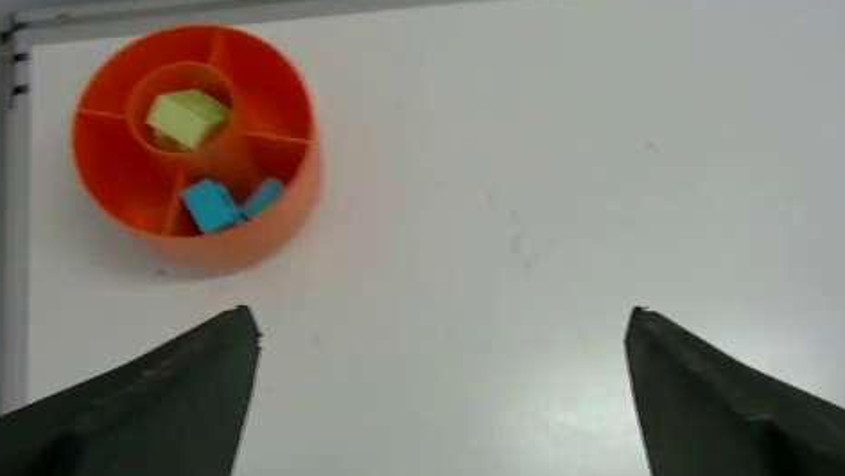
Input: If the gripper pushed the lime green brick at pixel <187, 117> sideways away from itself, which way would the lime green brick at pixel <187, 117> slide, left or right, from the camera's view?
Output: left
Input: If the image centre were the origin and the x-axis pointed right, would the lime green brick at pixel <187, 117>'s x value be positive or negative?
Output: negative
